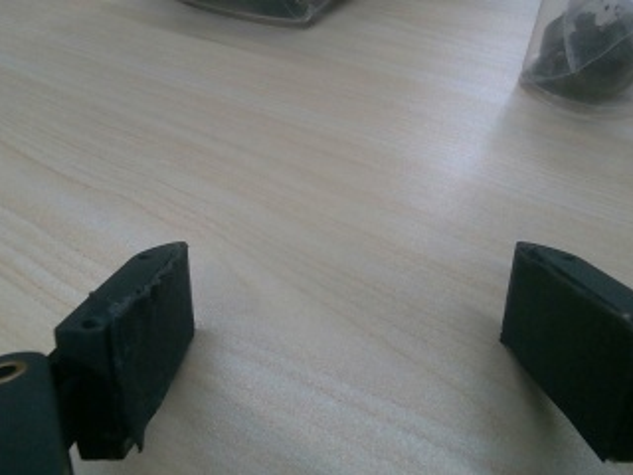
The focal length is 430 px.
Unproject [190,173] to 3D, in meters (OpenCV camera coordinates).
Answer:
(-0.042, -0.022, 0.143)

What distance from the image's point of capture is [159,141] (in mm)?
154

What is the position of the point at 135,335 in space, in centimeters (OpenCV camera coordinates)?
(-2.8, 1.5, 6.5)

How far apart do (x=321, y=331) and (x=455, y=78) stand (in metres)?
0.138

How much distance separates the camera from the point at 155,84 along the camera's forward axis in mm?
182

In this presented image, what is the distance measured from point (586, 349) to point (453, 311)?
1.63 inches

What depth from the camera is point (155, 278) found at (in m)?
0.073

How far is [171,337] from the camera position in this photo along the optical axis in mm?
79

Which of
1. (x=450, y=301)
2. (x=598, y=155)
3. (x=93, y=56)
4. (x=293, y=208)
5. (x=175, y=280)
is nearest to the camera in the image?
(x=175, y=280)

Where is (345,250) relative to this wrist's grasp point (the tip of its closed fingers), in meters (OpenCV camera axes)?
(0.001, -0.003, 0.009)

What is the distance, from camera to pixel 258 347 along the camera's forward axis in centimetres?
10.1

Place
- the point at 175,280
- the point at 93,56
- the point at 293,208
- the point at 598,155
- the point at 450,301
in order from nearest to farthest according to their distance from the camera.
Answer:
the point at 175,280 → the point at 450,301 → the point at 293,208 → the point at 598,155 → the point at 93,56

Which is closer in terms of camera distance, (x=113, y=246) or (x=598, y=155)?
(x=113, y=246)

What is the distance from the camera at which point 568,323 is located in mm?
72

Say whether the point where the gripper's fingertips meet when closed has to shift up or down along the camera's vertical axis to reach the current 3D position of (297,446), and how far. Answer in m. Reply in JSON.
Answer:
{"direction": "down", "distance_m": 0.036}

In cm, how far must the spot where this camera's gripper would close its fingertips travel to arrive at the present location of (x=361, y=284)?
0.8

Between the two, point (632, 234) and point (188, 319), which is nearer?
point (188, 319)

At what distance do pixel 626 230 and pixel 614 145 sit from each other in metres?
0.045

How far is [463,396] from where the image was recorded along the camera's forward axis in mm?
95

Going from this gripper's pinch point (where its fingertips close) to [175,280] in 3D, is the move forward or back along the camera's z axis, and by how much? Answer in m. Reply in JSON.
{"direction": "back", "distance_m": 0.032}

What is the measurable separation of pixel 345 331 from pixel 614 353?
0.056 m

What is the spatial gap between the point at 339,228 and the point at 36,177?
0.337 ft

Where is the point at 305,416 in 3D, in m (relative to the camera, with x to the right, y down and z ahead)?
(-0.002, 0.038, 0.091)

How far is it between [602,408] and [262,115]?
14.0 centimetres

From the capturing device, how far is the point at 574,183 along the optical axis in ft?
0.468

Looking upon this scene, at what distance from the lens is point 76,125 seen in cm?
16.1

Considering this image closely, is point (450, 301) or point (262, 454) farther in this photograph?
point (450, 301)
